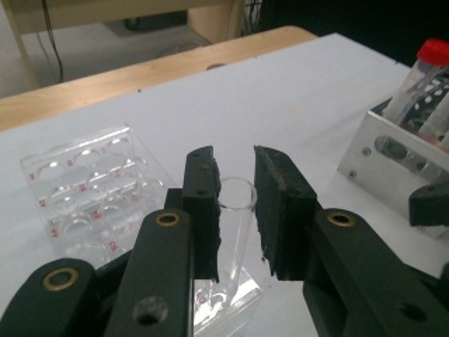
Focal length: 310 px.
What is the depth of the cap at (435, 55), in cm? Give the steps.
Actual span ~ 1.8 cm
Opposite edges: (431, 64), (442, 41)
Span in the image = sqrt((442 - 431)**2 + (64 - 41)**2) = 25 px
Depth = focal length * actual span / span in the image = 310 * 1.8 / 25 = 22.3 cm
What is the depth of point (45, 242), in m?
0.238
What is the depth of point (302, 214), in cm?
7.7
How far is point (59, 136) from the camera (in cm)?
32.4
